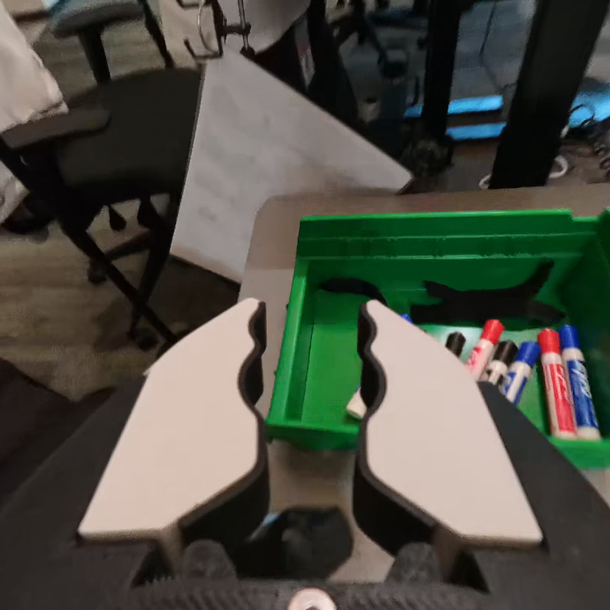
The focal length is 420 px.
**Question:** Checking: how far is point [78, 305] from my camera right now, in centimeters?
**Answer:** 153.7 cm

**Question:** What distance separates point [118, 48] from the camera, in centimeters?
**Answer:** 275.3 cm

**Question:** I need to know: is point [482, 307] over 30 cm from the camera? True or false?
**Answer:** true

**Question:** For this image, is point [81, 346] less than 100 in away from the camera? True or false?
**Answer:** true

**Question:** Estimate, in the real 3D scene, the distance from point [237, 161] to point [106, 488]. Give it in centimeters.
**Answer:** 61.6 cm

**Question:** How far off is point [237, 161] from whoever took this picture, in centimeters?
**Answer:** 63.2 cm

